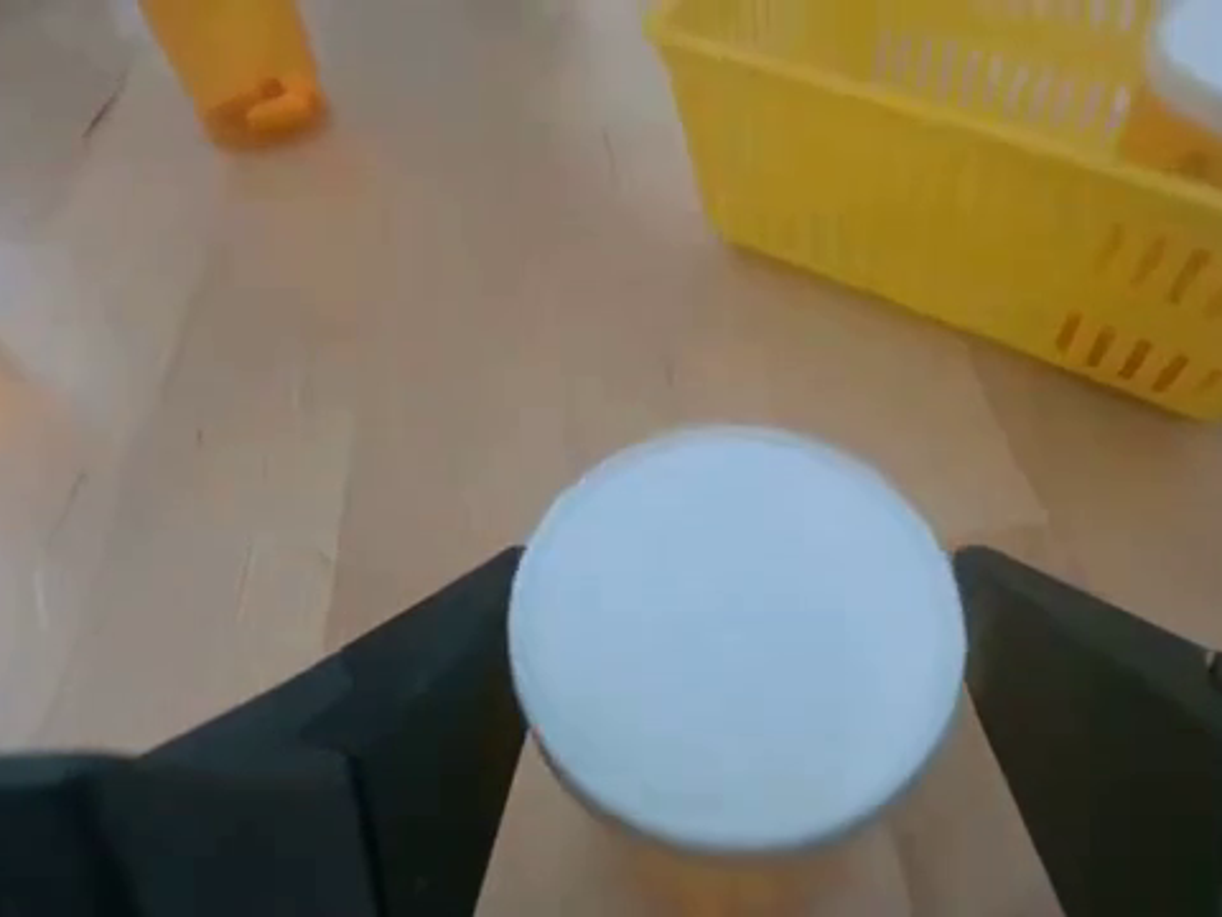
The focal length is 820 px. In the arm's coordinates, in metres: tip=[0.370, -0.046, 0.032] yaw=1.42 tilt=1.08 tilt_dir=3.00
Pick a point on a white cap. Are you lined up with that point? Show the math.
White cap: at (737, 622)
Where the gripper would land if lowered straight down: (757, 595)
Error right in the picture: about -0.004 m
Error up in the picture: about -0.018 m
Picture right, in the arm's axes = (cos(yaw), sin(yaw)) = (cos(1.42), sin(1.42)) = (0.150, 0.989)
Picture up, in the arm's axes = (-sin(yaw), cos(yaw)) = (-0.989, 0.150)
Move = error right * picture right + error up * picture up = -0.004 * (0.150, 0.989) + (-0.018) * (-0.989, 0.150) = (0.017, -0.007) m
Goal = tip + move = (0.370, -0.046) + (0.017, -0.007) = (0.387, -0.053) m
Distance to move = sqrt(0.017^2 + (-0.007)^2) = 0.018 m
Lined up (within 0.02 m)? 0.018 < 0.02, so yes
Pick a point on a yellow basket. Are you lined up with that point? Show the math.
Yellow basket: at (905, 123)
Where the gripper would land if lowered straight down: (757, 595)
Error right in the picture: about 0.033 m
Error up in the picture: about 0.090 m
Picture right, in the arm's axes = (cos(yaw), sin(yaw)) = (cos(1.42), sin(1.42)) = (0.150, 0.989)
Picture up, in the arm's axes = (-sin(yaw), cos(yaw)) = (-0.989, 0.150)
Move = error right * picture right + error up * picture up = 0.033 * (0.150, 0.989) + 0.090 * (-0.989, 0.150) = (-0.084, 0.046) m
Goal = tip + move = (0.370, -0.046) + (-0.084, 0.046) = (0.286, 0.000) m
Distance to move = sqrt((-0.084)^2 + 0.046^2) = 0.096 m
Lined up (within 0.02 m)? 0.096 >= 0.02, so no
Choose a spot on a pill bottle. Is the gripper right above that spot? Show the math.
Pill bottle: at (232, 42)
Where the gripper would land if lowered straight down: (757, 595)
Error right in the picture: about -0.138 m
Error up in the picture: about 0.184 m
Picture right, in the arm's axes = (cos(yaw), sin(yaw)) = (cos(1.42), sin(1.42)) = (0.150, 0.989)
Picture up, in the arm's axes = (-sin(yaw), cos(yaw)) = (-0.989, 0.150)
Move = error right * picture right + error up * picture up = -0.138 * (0.150, 0.989) + 0.184 * (-0.989, 0.150) = (-0.203, -0.109) m
Goal = tip + move = (0.370, -0.046) + (-0.203, -0.109) = (0.167, -0.155) m
Distance to move = sqrt((-0.203)^2 + (-0.109)^2) = 0.230 m
Lined up (within 0.02 m)? 0.230 >= 0.02, so no
